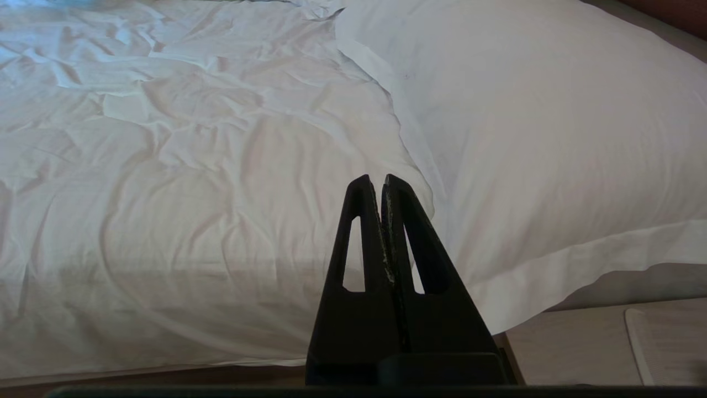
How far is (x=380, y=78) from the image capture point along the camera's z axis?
0.707 m

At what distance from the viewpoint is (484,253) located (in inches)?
14.00

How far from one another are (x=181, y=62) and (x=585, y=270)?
86.6cm

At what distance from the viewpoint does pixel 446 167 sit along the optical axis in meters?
0.420

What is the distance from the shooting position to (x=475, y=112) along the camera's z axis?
398mm

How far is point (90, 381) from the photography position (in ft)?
1.751

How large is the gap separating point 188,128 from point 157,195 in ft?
0.544

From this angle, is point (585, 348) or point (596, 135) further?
point (585, 348)

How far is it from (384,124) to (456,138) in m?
0.232

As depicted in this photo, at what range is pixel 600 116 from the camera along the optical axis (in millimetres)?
349

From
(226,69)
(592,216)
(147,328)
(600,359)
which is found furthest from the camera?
(226,69)

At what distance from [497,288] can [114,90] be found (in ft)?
2.581

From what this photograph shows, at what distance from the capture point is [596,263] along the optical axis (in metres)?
0.368

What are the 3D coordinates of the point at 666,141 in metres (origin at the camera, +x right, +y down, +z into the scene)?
(0.293, -0.054, 0.329)

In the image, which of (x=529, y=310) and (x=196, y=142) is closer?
(x=529, y=310)

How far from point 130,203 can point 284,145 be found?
0.233m

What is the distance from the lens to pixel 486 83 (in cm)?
40.9

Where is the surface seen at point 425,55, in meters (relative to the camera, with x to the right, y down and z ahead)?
(0.101, -0.208, 0.511)

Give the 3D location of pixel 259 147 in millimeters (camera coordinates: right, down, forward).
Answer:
(-152, -84, 568)

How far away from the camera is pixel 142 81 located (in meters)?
0.738

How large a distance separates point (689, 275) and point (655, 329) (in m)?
0.108

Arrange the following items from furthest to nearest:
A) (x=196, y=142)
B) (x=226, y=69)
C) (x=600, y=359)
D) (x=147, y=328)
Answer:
(x=226, y=69) → (x=196, y=142) → (x=147, y=328) → (x=600, y=359)

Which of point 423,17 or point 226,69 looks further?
point 226,69
